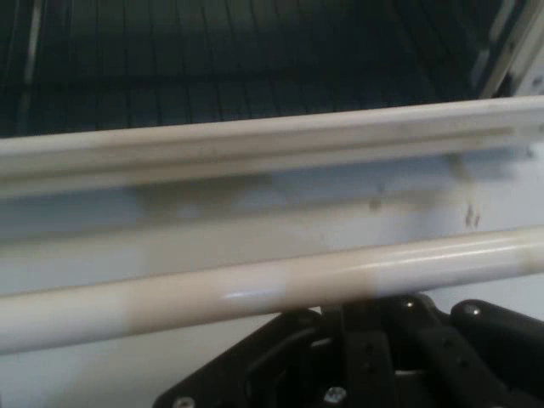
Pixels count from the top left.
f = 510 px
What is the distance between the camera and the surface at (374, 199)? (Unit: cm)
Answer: About 43.3 cm
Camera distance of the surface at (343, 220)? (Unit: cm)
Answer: About 41.8 cm
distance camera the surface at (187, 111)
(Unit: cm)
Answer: About 47.4 cm
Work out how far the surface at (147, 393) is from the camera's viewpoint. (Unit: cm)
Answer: About 32.8 cm
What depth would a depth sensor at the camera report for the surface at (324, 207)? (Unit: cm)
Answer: About 42.3 cm
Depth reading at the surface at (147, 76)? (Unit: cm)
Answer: About 49.7 cm
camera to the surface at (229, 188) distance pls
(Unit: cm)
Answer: About 42.7 cm
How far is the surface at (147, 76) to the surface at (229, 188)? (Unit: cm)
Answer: About 15.5 cm
